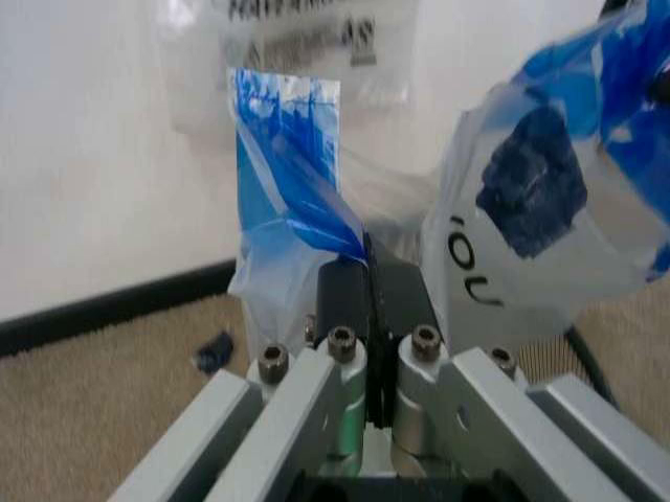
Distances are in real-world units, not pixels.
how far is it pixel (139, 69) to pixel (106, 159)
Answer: 95 millimeters
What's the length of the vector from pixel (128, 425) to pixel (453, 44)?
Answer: 599 millimeters
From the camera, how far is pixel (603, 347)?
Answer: 559 millimeters
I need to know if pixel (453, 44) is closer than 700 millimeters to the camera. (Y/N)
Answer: Y
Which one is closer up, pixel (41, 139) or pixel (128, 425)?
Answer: pixel (41, 139)
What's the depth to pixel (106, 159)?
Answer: 400 millimeters
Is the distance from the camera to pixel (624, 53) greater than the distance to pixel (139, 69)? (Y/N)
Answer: N
